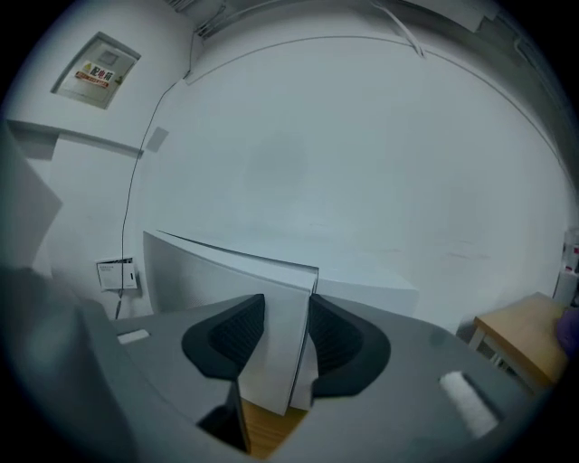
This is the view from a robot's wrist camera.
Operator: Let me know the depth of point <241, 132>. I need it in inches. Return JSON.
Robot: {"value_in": 19.2}
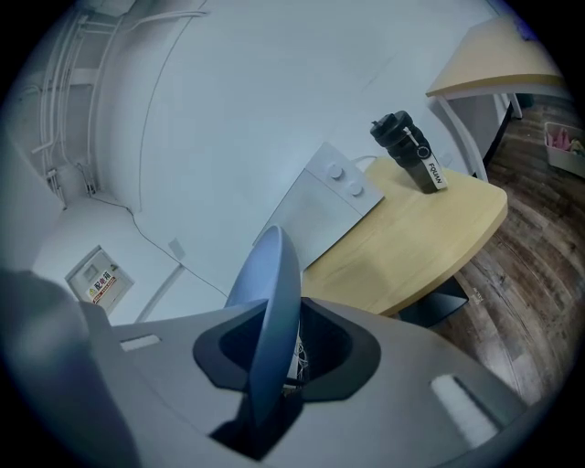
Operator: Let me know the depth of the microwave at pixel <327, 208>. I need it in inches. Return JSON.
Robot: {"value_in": 16.4}
